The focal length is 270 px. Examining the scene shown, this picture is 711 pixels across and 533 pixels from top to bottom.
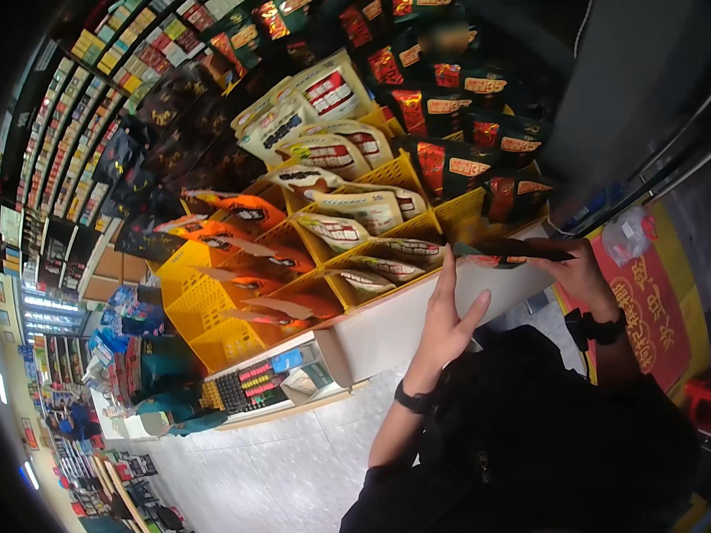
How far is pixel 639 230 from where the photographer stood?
31.85 inches

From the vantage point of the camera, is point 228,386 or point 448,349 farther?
point 228,386

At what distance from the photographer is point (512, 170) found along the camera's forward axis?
1.425 ft

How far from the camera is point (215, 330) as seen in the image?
692 millimetres

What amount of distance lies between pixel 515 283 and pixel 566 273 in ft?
1.050

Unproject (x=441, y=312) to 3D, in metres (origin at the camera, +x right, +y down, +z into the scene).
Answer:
(0.107, 0.059, 0.327)

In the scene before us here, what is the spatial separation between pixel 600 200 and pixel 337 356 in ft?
3.193

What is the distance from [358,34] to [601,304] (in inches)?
24.70

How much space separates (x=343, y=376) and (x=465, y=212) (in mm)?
510

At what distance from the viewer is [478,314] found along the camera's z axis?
0.979 ft

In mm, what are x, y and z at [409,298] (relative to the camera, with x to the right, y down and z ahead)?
(129, 78, 648)

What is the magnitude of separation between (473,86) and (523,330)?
692mm

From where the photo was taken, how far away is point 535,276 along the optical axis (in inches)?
22.33

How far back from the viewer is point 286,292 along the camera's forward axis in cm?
60.5

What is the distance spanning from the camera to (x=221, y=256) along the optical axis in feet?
1.935

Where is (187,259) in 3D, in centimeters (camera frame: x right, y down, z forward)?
(-49.1, -2.2, 68.4)

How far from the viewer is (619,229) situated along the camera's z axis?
0.944 m

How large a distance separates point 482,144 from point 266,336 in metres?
0.708

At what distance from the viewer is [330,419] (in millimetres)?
1500
